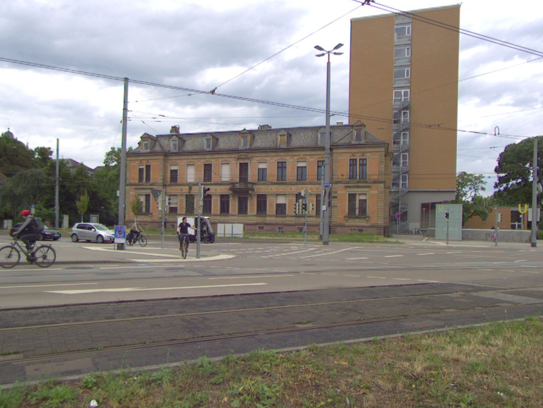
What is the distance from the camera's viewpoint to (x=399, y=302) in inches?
322

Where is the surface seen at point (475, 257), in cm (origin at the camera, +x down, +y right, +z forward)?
(242, 953, 2135)

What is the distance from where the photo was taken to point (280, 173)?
5707 centimetres

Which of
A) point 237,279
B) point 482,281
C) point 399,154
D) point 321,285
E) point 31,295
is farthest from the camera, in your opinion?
point 399,154

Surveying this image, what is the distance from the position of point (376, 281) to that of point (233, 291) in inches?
159

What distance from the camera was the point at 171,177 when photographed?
60201mm

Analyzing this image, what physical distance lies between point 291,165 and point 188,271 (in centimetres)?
4468

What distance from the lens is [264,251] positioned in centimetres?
2256

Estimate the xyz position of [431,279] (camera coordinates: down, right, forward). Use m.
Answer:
(1.90, 4.11, 11.62)

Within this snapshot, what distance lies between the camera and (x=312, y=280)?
36.1 feet

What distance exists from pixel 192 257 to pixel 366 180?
127ft

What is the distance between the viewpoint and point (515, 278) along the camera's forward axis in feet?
41.5

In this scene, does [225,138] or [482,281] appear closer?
[482,281]

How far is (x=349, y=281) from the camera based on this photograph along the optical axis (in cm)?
1098

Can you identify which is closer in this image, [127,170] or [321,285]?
[321,285]

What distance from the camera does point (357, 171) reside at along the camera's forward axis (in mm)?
60696

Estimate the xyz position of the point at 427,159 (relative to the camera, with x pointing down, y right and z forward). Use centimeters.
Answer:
(-732, 2691, 7859)

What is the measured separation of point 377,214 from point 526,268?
3713 cm

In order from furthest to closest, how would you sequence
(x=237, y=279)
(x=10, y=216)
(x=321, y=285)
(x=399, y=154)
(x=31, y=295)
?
(x=399, y=154) → (x=10, y=216) → (x=237, y=279) → (x=321, y=285) → (x=31, y=295)

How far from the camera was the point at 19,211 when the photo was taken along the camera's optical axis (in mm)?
58714

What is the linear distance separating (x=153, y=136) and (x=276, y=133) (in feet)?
62.0

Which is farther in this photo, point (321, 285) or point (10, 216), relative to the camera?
point (10, 216)

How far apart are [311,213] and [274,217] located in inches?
195
